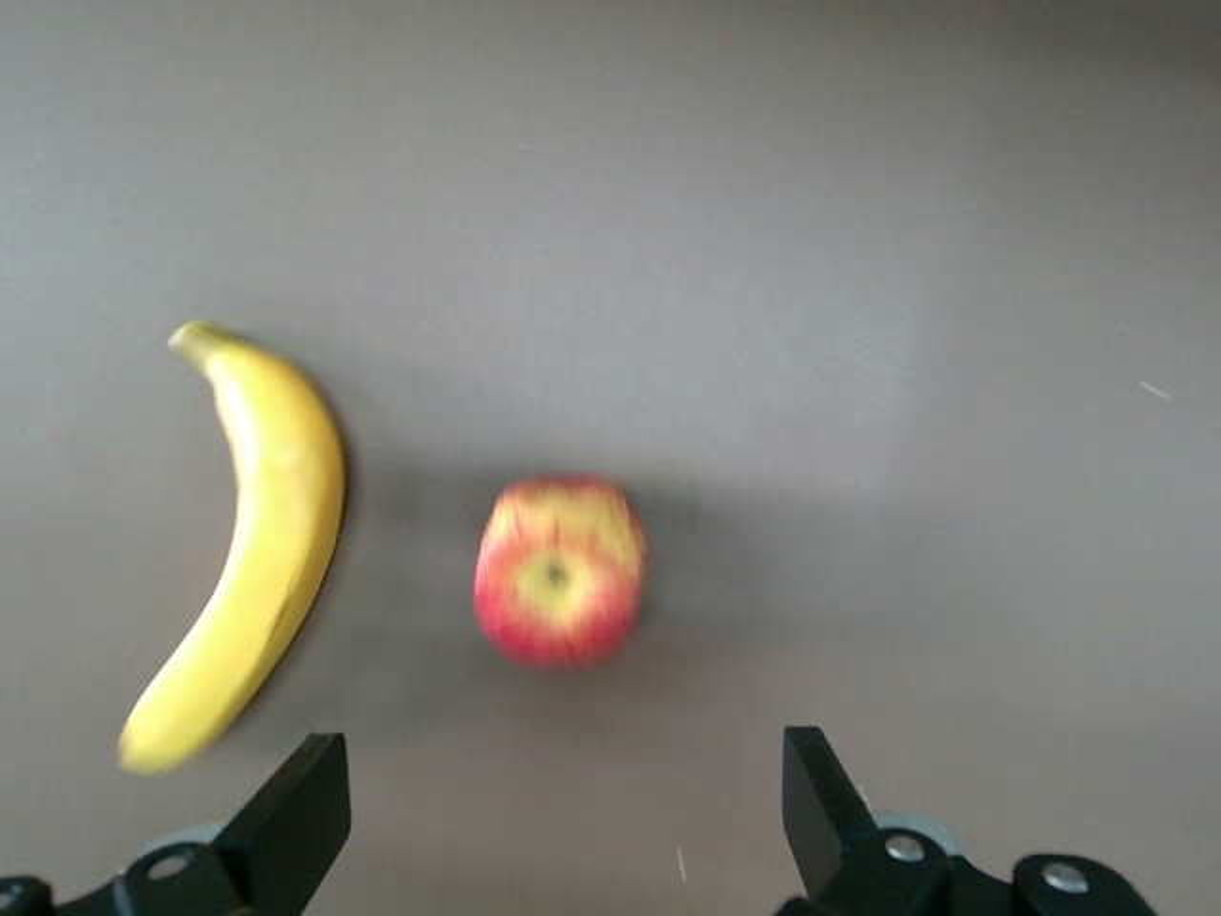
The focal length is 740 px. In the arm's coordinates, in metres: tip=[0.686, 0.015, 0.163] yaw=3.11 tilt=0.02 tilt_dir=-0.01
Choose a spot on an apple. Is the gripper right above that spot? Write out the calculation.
Apple: pixel (561, 548)
Where the gripper would land: (596, 600)
Gap right in the picture ≈ -0.013 m
Gap up in the picture ≈ 0.021 m
Picture right, in the arm's axes = (cos(yaw), sin(yaw)) = (cos(3.11), sin(3.11)) = (-1.000, 0.032)
Picture up, in the arm's axes = (-sin(yaw), cos(yaw)) = (-0.032, -1.000)
Move = gap right × picture right + gap up × picture up = -0.013 × (-1.000, 0.032) + 0.021 × (-0.032, -1.000) = (0.012, -0.021) m
Target = tip + move = (0.686, 0.015) + (0.012, -0.021) = (0.698, -0.006) m
Distance to move = √(0.012² + (-0.021)²) = 0.024 m
Lined up (within 0.02 m)? 0.024 ≥ 0.02, so no
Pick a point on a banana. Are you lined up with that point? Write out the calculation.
Banana: pixel (277, 424)
Where the gripper would land: (596, 600)
Gap right in the picture ≈ -0.130 m
Gap up in the picture ≈ 0.069 m
Picture right, in the arm's axes = (cos(yaw), sin(yaw)) = (cos(3.11), sin(3.11)) = (-1.000, 0.032)
Picture up, in the arm's axes = (-sin(yaw), cos(yaw)) = (-0.032, -1.000)
Move = gap right × picture right + gap up × picture up = -0.130 × (-1.000, 0.032) + 0.069 × (-0.032, -1.000) = (0.128, -0.073) m
Target = tip + move = (0.686, 0.015) + (0.128, -0.073) = (0.814, -0.058) m
Distance to move = √(0.128² + (-0.073)²) = 0.147 m
Lined up (within 0.02 m)? 0.147 ≥ 0.02, so no
